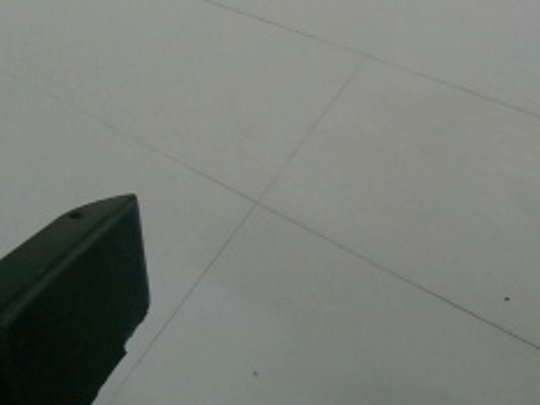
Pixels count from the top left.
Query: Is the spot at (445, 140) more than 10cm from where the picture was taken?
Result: yep
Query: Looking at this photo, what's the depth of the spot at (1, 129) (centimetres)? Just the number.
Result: 27.8
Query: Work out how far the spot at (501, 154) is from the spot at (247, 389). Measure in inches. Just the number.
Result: 5.4
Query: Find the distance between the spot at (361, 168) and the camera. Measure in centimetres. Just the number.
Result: 21.4
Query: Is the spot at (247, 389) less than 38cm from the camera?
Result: yep
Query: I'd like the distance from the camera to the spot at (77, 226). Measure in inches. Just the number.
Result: 3.3
